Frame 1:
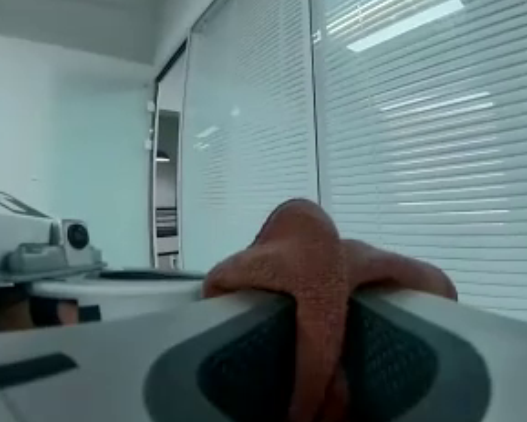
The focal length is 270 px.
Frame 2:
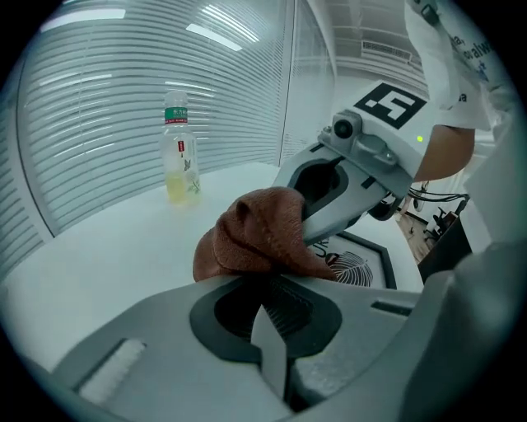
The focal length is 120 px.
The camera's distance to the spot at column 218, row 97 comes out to 33 centimetres.
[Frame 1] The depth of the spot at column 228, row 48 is 116 centimetres.
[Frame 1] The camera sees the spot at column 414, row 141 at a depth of 50 centimetres.
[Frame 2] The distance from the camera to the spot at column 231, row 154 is 51 centimetres.
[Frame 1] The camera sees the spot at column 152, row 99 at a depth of 230 centimetres.
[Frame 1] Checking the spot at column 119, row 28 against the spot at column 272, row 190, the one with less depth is the spot at column 272, row 190.
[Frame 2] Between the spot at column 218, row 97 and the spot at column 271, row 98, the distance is 36 centimetres.
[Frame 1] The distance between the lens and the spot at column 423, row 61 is 46 centimetres.
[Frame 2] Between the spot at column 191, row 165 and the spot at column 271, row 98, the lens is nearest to the spot at column 191, row 165.
